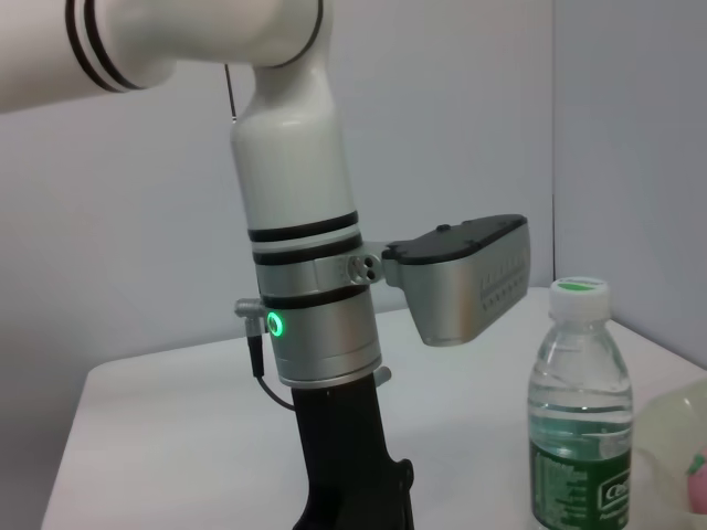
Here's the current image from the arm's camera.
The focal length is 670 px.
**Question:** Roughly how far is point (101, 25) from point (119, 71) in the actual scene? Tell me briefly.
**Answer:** About 2.1 cm, straight-line.

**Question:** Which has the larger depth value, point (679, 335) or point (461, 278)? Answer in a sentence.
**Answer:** The more distant is point (679, 335).

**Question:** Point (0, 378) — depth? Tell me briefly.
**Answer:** About 78.1 cm.

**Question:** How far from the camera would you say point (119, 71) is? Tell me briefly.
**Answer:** Around 31.1 cm.

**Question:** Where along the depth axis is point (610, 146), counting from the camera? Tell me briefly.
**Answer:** About 75.6 cm from the camera.

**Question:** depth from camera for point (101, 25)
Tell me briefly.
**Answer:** Looks like 29.8 cm.

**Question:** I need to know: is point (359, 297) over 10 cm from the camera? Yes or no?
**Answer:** yes

